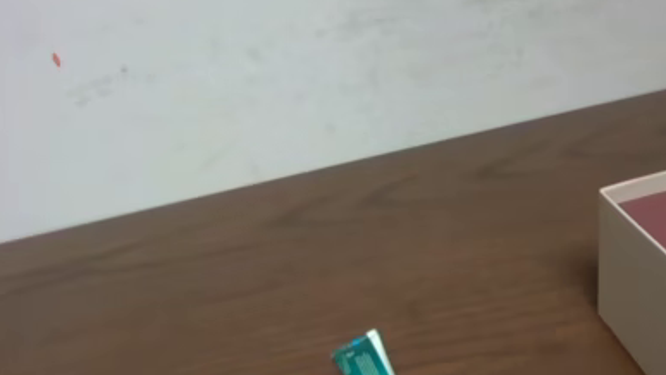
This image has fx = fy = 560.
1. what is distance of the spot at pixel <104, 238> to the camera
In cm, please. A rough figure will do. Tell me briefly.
Approximately 60 centimeters.
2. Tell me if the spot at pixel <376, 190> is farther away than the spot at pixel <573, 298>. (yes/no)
Yes.
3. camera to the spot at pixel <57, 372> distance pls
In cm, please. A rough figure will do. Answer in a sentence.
I'd estimate 42 centimeters.
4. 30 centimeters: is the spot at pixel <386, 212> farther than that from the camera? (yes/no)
Yes.
